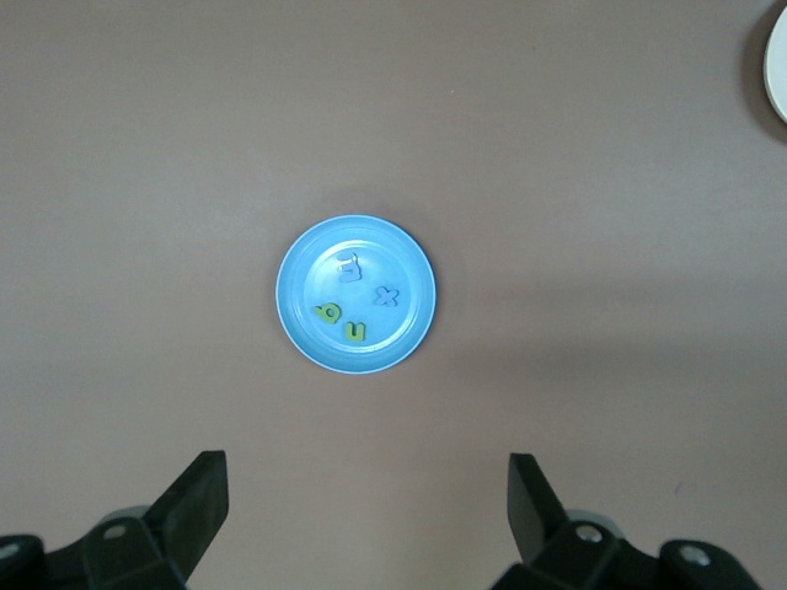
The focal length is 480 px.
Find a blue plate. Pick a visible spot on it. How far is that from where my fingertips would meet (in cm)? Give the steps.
Where the fingertips would meet: pixel (367, 480), depth ≈ 16.4 cm
Blue plate: pixel (357, 294), depth ≈ 61.4 cm
Forward = object depth − fingertip depth = 61.4 − 16.4 = 45.0 cm
Right of the fingertips ≈ -4.1 cm
Down from the fingertips ≈ -7.0 cm
Distance = √(forward² + right² + down²) = √(45.0² + (-4.1)² + (-7.0)²) = 45.7 cm
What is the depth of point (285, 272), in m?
0.60
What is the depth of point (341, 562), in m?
0.66
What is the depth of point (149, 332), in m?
0.63
